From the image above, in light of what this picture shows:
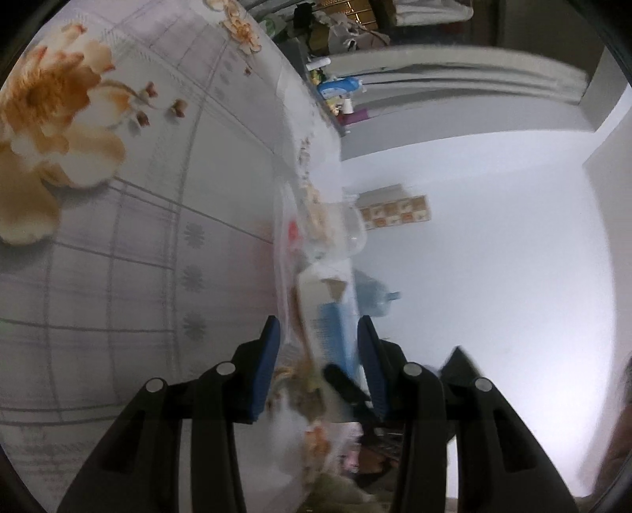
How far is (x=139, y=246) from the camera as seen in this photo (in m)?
0.08

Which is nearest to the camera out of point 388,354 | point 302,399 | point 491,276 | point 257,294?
point 388,354

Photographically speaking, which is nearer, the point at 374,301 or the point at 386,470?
the point at 386,470

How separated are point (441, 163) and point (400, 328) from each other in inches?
48.32

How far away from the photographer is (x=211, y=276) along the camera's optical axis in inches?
4.72

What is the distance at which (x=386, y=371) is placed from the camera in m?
0.08

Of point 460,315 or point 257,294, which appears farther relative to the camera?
point 460,315

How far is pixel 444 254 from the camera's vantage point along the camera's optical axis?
1.59 meters

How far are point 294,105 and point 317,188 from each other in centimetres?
12.6

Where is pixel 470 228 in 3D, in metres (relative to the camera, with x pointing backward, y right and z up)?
(-1.531, 1.147, 0.284)

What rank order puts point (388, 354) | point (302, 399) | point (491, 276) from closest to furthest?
1. point (388, 354)
2. point (302, 399)
3. point (491, 276)

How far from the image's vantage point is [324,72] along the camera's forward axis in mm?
927

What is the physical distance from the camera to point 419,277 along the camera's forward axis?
5.431ft

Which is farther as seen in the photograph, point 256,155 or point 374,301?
point 374,301

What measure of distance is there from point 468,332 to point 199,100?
193.1 centimetres

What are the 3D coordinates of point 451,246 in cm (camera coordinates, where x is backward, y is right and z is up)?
(-157.9, 99.2, 14.4)

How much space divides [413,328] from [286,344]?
170.9cm

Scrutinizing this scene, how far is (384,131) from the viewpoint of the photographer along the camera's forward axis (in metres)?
1.26

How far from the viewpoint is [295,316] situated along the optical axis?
0.20 meters

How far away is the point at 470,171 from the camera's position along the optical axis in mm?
1464

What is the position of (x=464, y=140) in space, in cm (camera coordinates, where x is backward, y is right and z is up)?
(-112.1, 89.5, 76.1)

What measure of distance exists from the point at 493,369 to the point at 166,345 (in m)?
2.09
